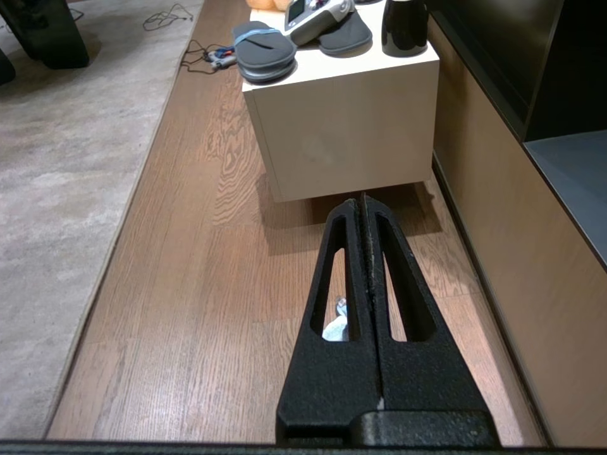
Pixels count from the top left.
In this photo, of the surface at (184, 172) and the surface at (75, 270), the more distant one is the surface at (184, 172).
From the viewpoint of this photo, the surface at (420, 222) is 101.5 cm away.
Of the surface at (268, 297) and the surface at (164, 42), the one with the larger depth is the surface at (164, 42).
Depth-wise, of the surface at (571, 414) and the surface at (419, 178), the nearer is the surface at (571, 414).
